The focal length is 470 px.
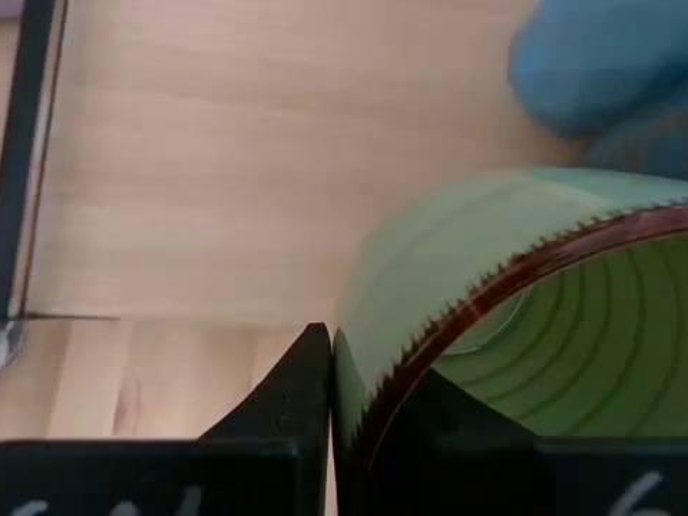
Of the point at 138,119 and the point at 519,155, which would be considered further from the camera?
the point at 519,155

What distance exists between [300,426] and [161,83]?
199 mm

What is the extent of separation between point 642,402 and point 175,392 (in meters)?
0.291

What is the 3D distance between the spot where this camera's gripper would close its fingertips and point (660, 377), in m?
0.079

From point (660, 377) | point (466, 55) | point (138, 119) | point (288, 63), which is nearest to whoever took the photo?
point (660, 377)

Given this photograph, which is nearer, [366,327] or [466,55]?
[366,327]

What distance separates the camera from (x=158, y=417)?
1.058 ft

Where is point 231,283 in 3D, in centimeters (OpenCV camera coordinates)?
(-5.1, 1.1, 20.7)

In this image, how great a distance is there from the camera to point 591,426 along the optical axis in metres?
0.126

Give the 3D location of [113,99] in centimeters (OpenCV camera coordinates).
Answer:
(-10.5, -7.3, 20.4)

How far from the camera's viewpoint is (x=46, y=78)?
0.172 meters

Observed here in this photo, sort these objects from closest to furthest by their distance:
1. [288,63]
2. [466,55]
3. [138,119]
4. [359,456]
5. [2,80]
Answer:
[359,456] < [138,119] < [288,63] < [466,55] < [2,80]

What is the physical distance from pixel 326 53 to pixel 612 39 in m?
0.122

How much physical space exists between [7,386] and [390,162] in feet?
0.976

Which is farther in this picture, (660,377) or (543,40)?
(543,40)

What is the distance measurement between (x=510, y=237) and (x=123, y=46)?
0.208 meters

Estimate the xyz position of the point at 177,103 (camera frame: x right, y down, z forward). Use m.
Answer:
(-0.078, -0.072, 0.211)

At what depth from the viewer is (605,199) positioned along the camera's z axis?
74mm

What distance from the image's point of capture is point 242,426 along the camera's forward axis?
5.9cm

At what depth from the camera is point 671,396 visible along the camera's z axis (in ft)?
0.388

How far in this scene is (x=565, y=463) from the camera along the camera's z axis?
0.037m

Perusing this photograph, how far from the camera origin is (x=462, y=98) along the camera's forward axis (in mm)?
249

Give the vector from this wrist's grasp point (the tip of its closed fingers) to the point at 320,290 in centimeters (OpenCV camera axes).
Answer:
(-1.2, -0.4, 10.8)

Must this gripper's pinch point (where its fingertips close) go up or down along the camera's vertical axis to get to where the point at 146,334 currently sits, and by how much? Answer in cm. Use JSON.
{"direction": "down", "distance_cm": 3.7}

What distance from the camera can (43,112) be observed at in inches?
7.00

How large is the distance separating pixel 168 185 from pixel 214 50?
7.0cm

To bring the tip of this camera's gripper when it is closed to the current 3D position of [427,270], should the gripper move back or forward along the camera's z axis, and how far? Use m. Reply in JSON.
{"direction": "back", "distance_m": 0.026}
